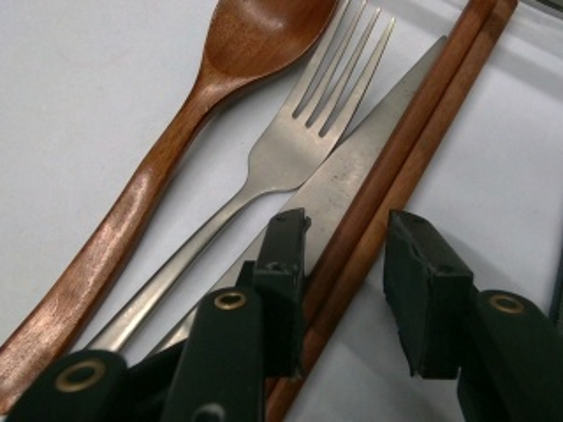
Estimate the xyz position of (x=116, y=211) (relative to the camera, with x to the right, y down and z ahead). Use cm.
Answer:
(-5.0, 0.0, 12.1)

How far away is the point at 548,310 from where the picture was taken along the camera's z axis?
10.0cm

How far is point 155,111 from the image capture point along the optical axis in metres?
0.139

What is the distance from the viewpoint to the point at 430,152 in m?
0.115

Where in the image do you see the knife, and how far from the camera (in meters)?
(349,173), 0.119 meters

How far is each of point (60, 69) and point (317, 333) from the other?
139 mm

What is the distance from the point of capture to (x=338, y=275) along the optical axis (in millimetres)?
110

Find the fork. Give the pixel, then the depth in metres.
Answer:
(287, 159), 0.125 metres

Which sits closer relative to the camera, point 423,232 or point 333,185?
point 423,232

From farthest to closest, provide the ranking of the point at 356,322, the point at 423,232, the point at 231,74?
the point at 231,74 → the point at 356,322 → the point at 423,232

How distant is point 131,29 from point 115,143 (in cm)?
5.1

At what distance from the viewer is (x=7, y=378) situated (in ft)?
0.366

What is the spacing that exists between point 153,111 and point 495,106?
0.383 feet

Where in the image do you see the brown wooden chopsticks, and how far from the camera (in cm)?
(393,180), 11.5 cm

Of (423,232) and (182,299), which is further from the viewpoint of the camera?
(182,299)

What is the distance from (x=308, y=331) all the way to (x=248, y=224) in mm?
38

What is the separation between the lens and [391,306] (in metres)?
0.103

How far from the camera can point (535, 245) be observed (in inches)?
4.09

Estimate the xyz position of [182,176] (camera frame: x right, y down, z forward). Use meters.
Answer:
(-0.033, -0.011, 0.130)

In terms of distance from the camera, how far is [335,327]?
0.106m

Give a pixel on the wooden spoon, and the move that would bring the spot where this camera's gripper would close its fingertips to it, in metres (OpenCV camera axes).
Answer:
(164, 159), offset (-0.053, -0.023, 0.010)
